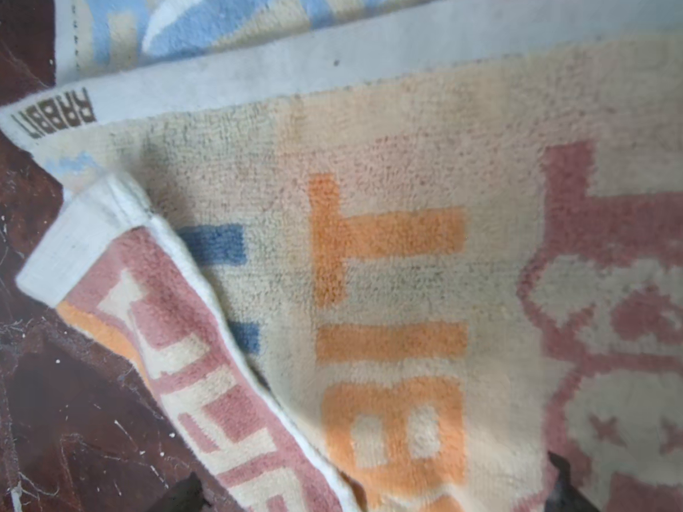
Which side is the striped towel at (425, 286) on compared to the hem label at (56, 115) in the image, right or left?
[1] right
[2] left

[1]

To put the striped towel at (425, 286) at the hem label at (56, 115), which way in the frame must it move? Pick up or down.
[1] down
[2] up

[2]

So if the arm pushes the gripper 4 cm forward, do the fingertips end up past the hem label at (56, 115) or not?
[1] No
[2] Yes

[1]

